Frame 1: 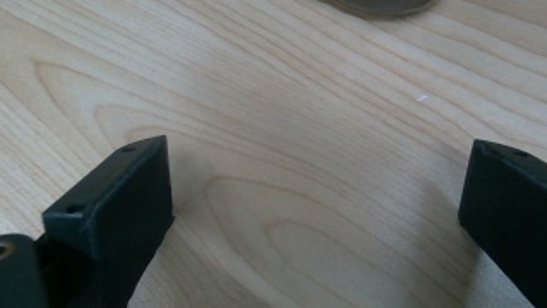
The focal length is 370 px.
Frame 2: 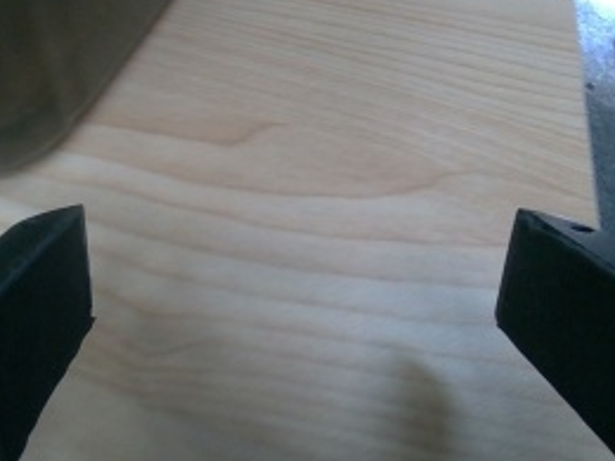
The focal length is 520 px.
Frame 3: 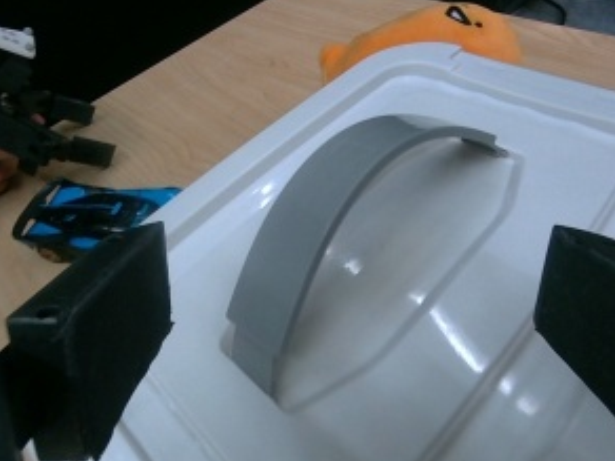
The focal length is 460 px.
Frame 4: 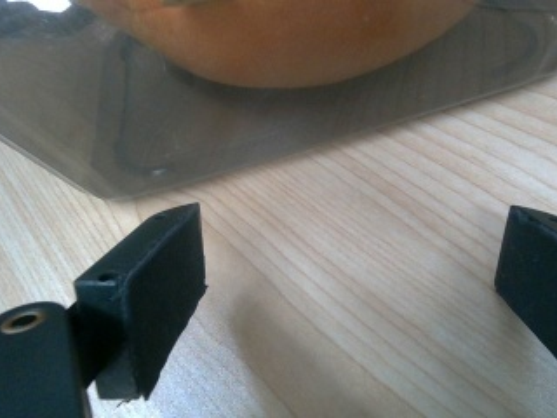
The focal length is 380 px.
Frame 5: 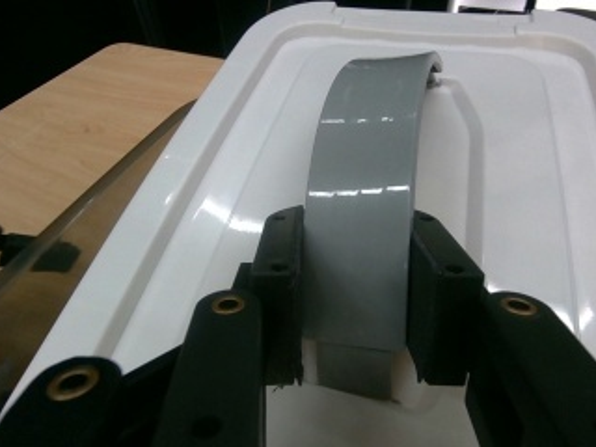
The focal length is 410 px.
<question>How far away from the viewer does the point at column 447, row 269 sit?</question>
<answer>2.8 inches.</answer>
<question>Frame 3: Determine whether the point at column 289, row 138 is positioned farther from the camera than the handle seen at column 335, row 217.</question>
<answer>Yes.</answer>
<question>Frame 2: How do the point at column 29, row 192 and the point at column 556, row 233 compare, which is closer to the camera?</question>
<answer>The point at column 556, row 233.</answer>
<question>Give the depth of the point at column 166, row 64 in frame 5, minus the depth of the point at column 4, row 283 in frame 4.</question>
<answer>16.9 inches.</answer>
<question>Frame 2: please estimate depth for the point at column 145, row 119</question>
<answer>5.6 inches.</answer>
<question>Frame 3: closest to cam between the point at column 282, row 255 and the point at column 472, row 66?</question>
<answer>The point at column 282, row 255.</answer>
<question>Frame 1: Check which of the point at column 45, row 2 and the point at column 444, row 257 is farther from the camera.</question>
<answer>The point at column 45, row 2.</answer>
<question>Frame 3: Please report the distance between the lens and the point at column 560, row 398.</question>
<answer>4.7 inches.</answer>
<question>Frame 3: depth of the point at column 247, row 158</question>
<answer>8.2 inches.</answer>
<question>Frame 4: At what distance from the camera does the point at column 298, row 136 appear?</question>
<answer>5.3 inches.</answer>
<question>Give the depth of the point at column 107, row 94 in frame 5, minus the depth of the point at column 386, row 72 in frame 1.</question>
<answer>15.7 inches.</answer>
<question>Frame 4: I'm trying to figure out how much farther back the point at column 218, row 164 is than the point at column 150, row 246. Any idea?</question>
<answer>2.6 inches.</answer>
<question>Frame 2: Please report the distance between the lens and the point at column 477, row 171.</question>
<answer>5.9 inches.</answer>
